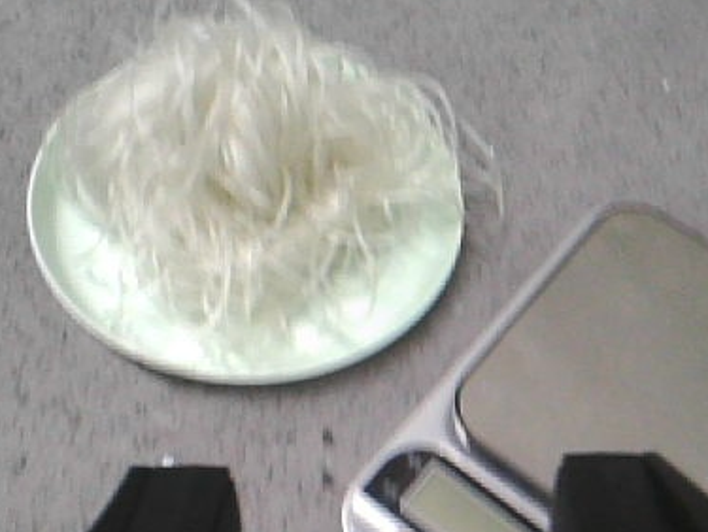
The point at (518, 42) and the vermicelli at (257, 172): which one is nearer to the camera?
The vermicelli at (257, 172)
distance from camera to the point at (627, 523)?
3.9 in
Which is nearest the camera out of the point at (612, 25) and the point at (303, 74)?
The point at (303, 74)
